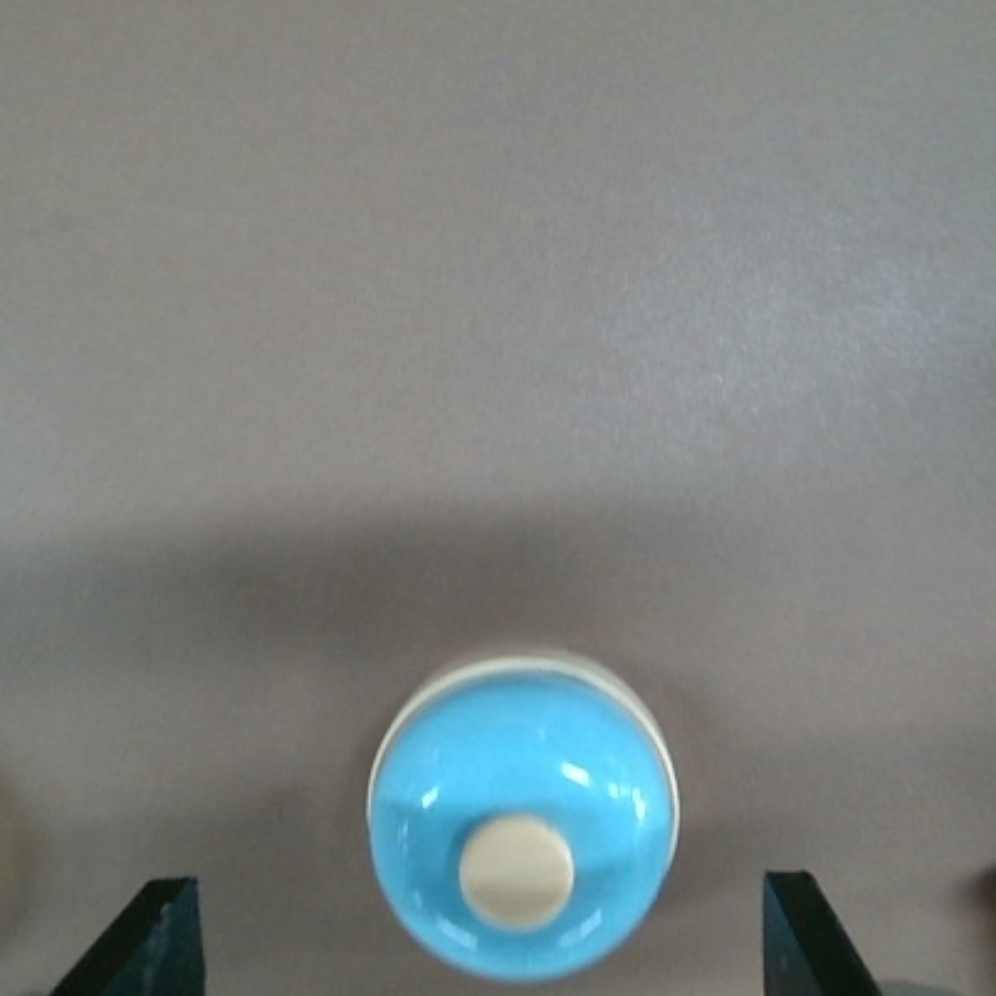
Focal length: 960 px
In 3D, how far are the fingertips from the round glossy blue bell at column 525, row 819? About 14 mm.
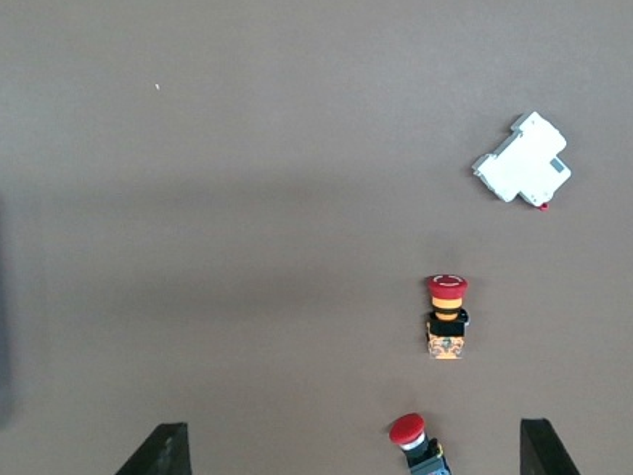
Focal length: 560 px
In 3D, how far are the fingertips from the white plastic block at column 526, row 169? About 390 mm.
